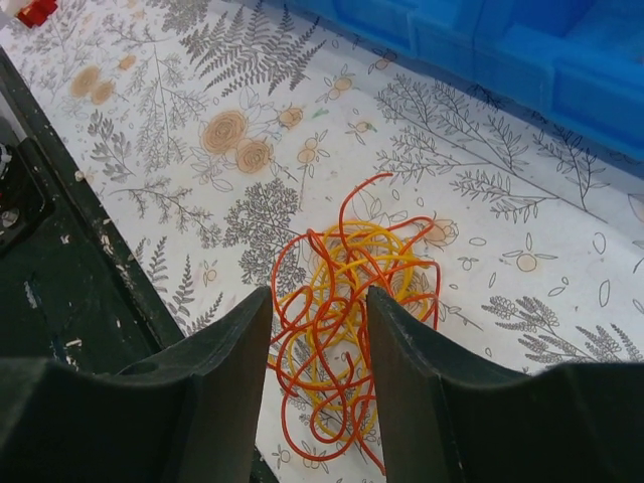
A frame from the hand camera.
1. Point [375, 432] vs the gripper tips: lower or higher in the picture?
lower
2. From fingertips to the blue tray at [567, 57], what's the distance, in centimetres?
14.7 cm
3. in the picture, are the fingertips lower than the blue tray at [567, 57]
yes
